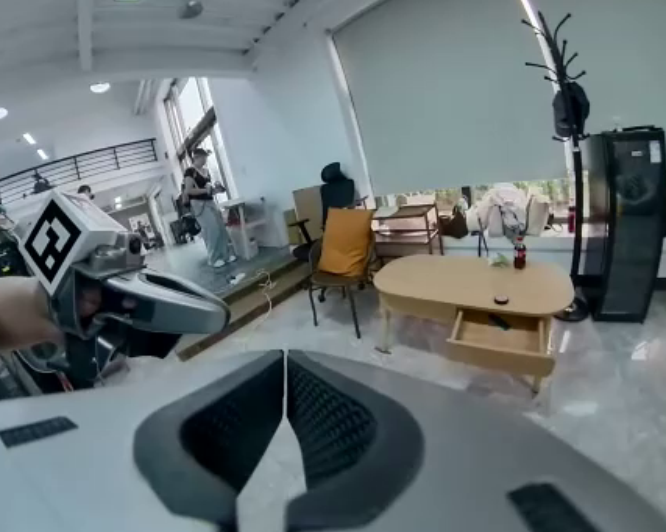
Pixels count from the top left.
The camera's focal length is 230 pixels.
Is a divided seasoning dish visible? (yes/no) no
How far is the table at pixel (474, 284) from where the picture was taken in feet? about 3.6 ft
Looking at this photo, what's the depth of the spot at (300, 340) in feet? about 5.6 ft
What's the range from the camera to the spot at (389, 245) in feet? about 6.6 ft
